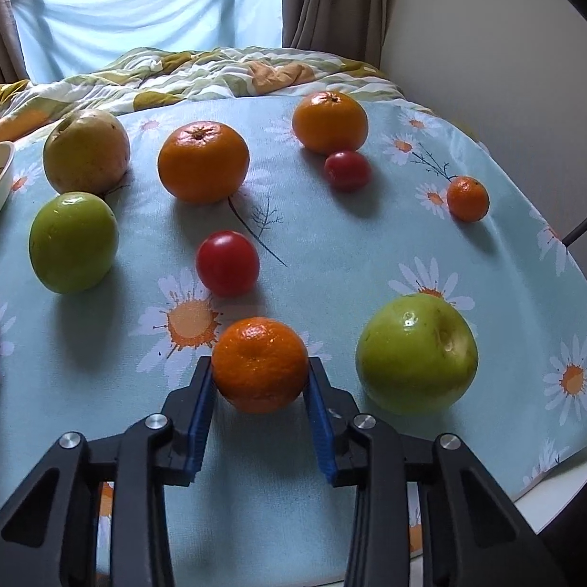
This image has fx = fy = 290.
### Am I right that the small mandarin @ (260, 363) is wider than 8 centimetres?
no

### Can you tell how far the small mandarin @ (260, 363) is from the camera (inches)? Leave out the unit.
3.8

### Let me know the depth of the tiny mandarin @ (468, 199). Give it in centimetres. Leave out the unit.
16.4

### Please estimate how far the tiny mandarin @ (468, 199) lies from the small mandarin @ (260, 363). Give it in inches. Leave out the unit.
7.5

